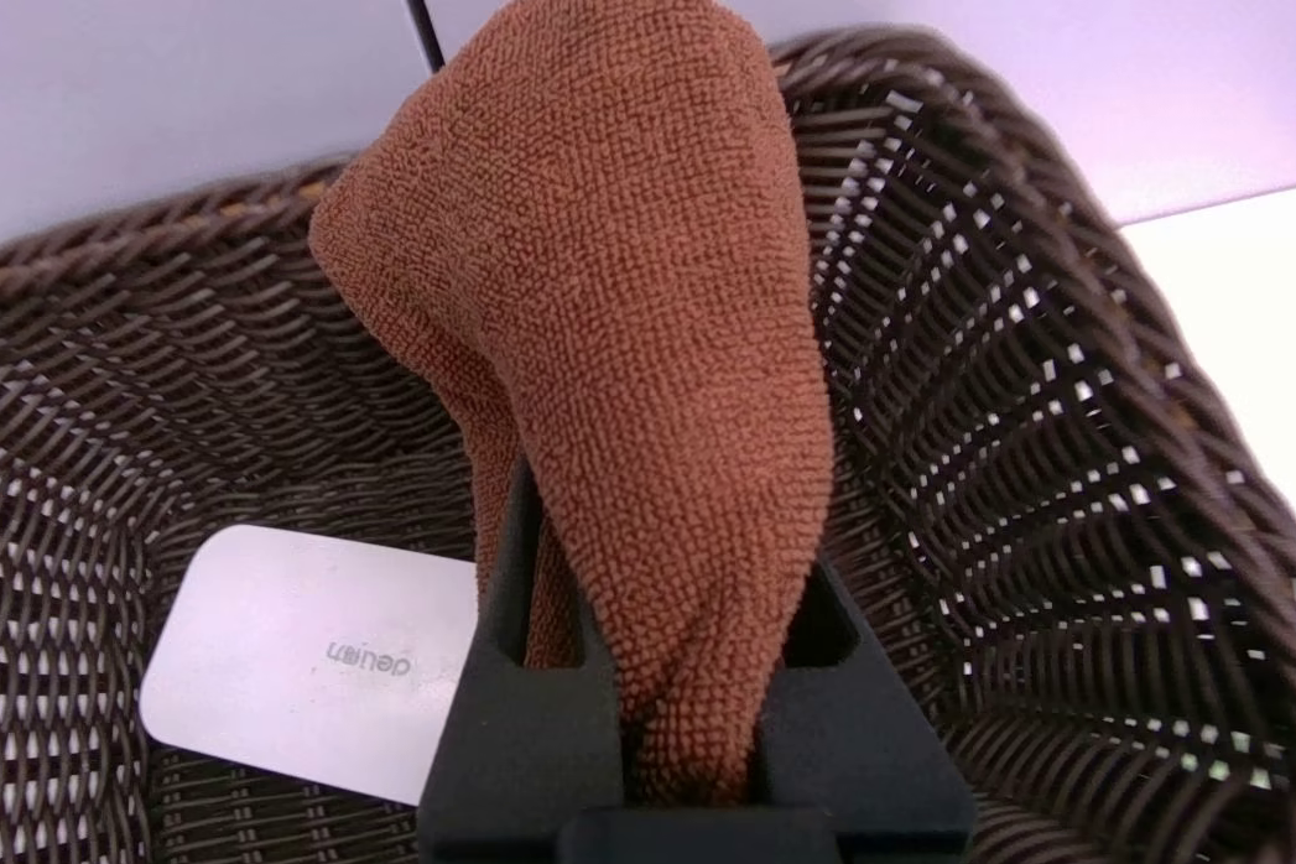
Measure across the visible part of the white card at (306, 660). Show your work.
Real size ≈ 5.8 cm
Edges: (279, 771), (337, 539)
Size in the image = √((337 − 279)² + (771 − 539)²) = 239 px
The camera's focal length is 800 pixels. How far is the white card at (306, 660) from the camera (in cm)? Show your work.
Depth = focal length × real size / size in the image = 800 × 5.8 / 239 = 19.4 cm
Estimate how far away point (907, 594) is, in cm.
22.3
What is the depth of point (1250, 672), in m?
0.131
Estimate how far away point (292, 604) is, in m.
0.208
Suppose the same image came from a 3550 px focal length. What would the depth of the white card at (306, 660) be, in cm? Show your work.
Depth = focal length × real size / size in the image = 3550 × 5.8 / 239 = 86.2 cm
